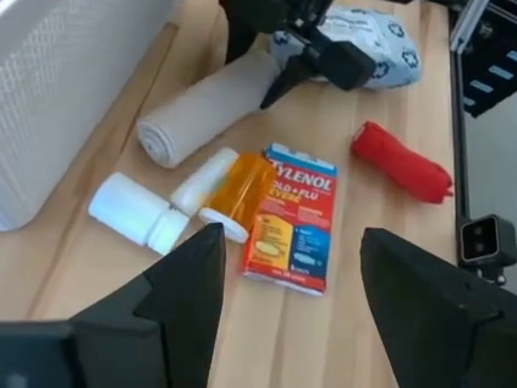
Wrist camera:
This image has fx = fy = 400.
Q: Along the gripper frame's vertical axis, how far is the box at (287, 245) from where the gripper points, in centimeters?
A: Down by 13.3 centimeters
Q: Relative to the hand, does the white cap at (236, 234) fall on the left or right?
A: Left
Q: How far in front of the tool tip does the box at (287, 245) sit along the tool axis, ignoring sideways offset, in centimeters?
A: Roughly 22.3 centimeters
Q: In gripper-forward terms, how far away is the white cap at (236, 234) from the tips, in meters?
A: Roughly 0.209 meters
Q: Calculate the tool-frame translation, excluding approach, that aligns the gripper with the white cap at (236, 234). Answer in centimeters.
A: Left by 2.9 centimeters, down by 11.3 centimeters
